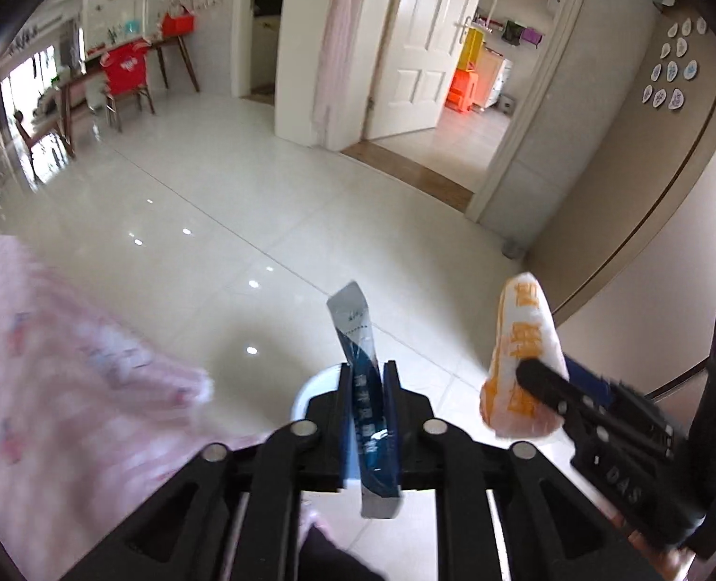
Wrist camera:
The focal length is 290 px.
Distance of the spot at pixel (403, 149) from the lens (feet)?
About 6 ft.
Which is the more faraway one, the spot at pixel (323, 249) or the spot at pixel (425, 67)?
The spot at pixel (425, 67).
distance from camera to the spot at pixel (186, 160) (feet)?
About 4 ft.
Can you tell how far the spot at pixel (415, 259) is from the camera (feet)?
About 4 ft.
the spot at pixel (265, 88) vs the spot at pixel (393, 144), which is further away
The spot at pixel (265, 88).
